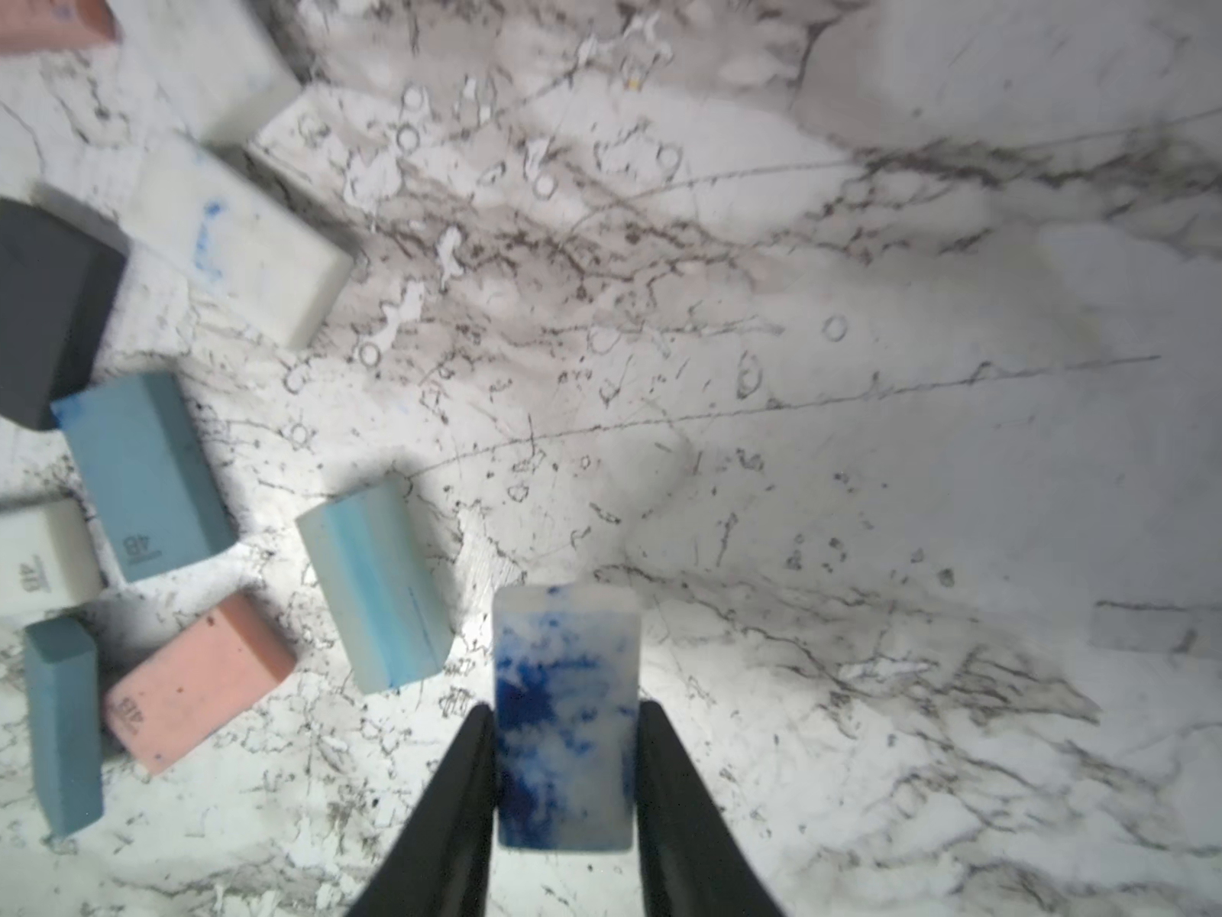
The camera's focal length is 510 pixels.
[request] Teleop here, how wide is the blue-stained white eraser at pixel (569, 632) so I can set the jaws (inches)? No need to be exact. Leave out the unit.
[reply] 1
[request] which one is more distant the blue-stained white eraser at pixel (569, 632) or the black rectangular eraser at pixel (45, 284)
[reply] black rectangular eraser
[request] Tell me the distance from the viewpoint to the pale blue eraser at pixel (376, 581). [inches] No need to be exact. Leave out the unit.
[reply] 5
